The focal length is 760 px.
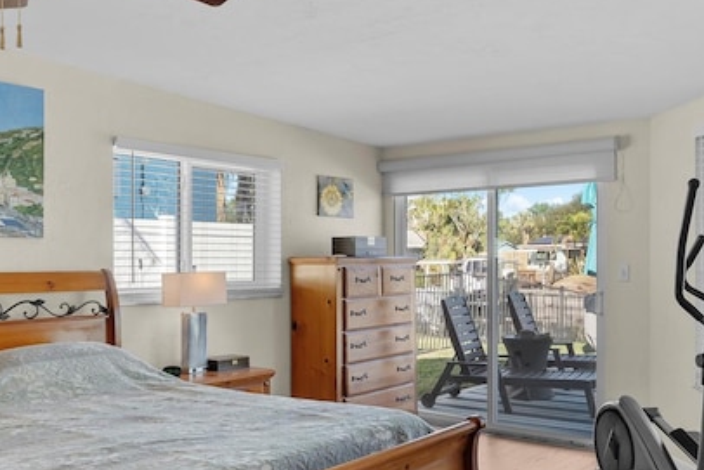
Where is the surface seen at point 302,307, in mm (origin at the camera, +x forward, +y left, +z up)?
(5146, 336, -500)

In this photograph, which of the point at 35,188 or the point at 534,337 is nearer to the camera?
the point at 35,188

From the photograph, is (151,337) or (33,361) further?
(151,337)

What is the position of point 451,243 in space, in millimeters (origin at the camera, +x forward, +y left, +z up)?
(5845, -775, -70)

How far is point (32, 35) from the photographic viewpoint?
3514 mm

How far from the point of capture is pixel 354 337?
500 centimetres

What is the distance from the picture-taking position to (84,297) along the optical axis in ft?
13.1

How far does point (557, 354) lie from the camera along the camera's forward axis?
535cm

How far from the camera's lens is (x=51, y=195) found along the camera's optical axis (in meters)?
3.90

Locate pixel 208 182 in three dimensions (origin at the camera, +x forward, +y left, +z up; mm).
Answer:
(4799, 895, 321)

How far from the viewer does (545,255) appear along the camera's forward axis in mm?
5386

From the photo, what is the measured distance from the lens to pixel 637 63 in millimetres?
3721

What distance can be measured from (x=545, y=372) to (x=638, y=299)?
893 millimetres

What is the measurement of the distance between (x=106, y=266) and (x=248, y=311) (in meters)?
1.10

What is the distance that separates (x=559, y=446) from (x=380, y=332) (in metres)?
1.46

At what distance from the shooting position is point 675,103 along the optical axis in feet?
14.8

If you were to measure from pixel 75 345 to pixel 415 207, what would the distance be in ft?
10.7

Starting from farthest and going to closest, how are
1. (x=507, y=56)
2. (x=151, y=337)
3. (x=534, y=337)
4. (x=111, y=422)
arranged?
(x=534, y=337), (x=151, y=337), (x=507, y=56), (x=111, y=422)

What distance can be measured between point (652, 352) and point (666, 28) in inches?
92.6

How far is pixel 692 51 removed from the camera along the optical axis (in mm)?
3514

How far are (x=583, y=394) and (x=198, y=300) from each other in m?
2.76

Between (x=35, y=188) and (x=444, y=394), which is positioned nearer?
(x=35, y=188)

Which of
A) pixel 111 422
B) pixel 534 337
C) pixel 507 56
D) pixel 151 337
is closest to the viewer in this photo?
pixel 111 422
